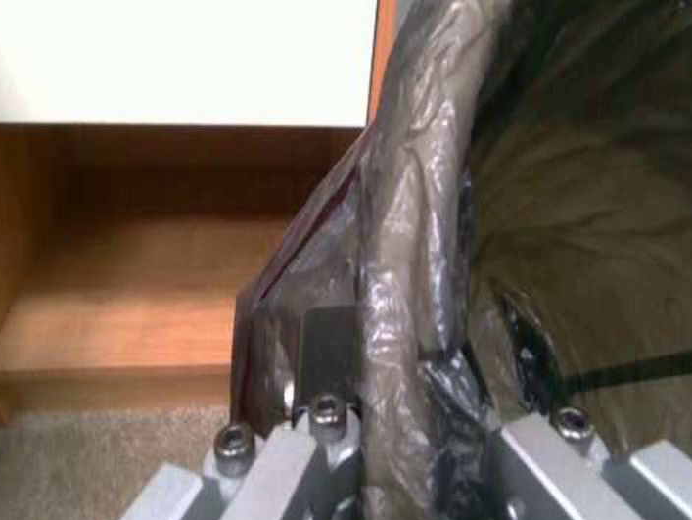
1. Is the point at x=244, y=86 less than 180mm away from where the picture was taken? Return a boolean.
False
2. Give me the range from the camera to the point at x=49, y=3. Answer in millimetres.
284mm.
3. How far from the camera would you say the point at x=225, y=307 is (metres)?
0.543m.
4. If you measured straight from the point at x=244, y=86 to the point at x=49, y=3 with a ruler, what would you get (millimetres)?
122mm.
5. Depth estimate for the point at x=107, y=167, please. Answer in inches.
26.7in.
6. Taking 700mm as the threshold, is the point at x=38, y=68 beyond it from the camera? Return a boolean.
False
